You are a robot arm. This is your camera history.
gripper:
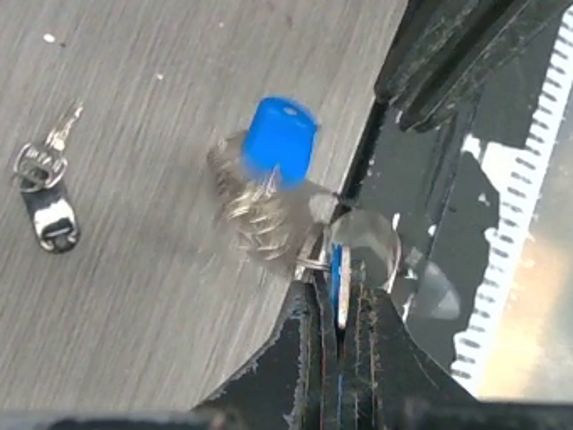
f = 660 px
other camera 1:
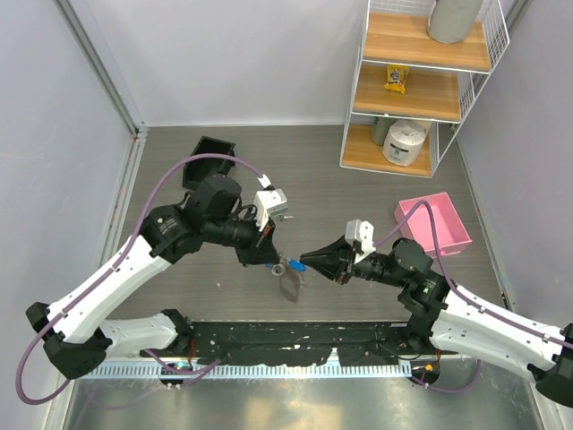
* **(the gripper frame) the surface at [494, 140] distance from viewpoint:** 45 centimeters
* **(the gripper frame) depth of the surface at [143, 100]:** 39 centimeters
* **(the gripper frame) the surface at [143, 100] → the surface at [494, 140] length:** 23 centimeters
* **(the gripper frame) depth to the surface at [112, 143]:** 39 centimeters
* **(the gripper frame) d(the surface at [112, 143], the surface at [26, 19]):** 8 centimeters
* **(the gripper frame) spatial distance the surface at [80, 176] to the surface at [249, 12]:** 14 centimeters
